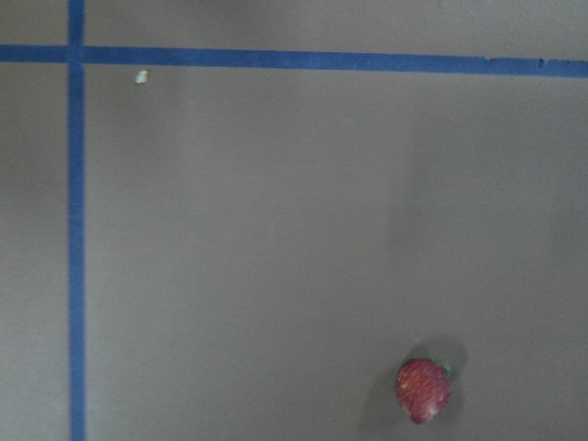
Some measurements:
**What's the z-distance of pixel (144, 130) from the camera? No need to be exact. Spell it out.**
Twenty-five centimetres.

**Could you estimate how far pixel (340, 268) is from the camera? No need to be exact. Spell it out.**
Twenty-five centimetres.

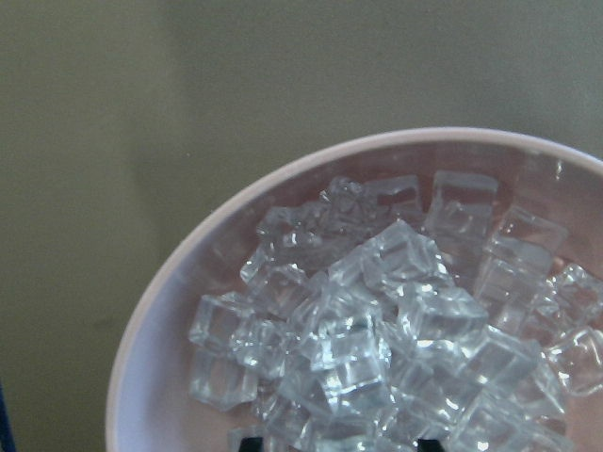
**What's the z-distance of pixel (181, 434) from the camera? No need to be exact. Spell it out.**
Eighteen centimetres.

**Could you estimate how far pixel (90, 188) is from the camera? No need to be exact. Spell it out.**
Twenty-two centimetres.

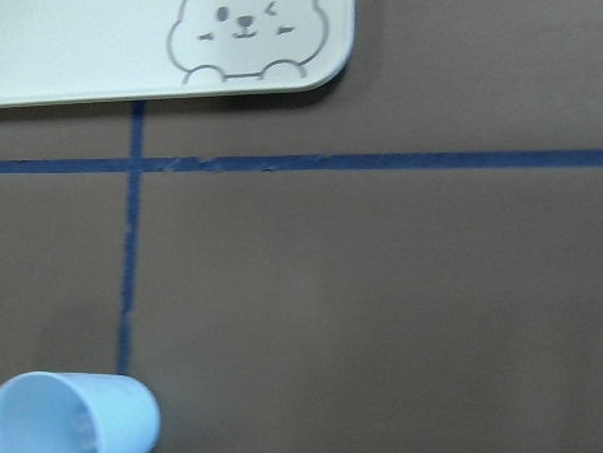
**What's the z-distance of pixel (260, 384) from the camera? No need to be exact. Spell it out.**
Thirty-six centimetres.

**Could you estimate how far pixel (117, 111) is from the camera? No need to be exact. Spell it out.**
Forty-two centimetres.

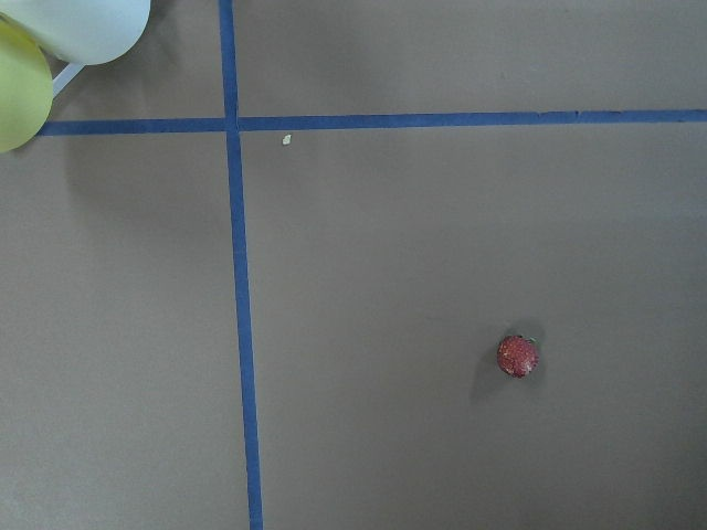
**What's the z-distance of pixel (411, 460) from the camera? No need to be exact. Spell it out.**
Forty centimetres.

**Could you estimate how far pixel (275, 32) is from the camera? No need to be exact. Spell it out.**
Thirty-seven centimetres.

